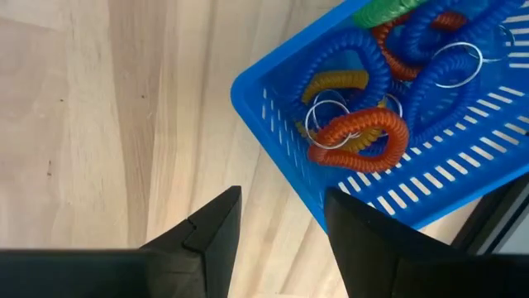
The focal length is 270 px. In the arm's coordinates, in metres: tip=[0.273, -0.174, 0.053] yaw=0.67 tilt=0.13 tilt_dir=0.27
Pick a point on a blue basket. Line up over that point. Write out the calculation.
Blue basket: at (281, 108)
Spot straight below the gripper: (285, 189)
Offset right in the picture: about 0.007 m
Offset up in the picture: about 0.023 m
Picture right, in the arm's axes = (cos(yaw), sin(yaw)) = (cos(0.67), sin(0.67)) = (0.784, 0.621)
Picture up, in the arm's axes = (-sin(yaw), cos(yaw)) = (-0.621, 0.784)
Move = offset right * picture right + offset up * picture up = 0.007 * (0.784, 0.621) + 0.023 * (-0.621, 0.784) = (-0.009, 0.022) m
New position = tip + move = (0.273, -0.174) + (-0.009, 0.022) = (0.264, -0.152) m
Distance to move = sqrt((-0.009)^2 + 0.022^2) = 0.024 m
Lined up to begin with (within 0.02 m)? 0.024 >= 0.02, so no
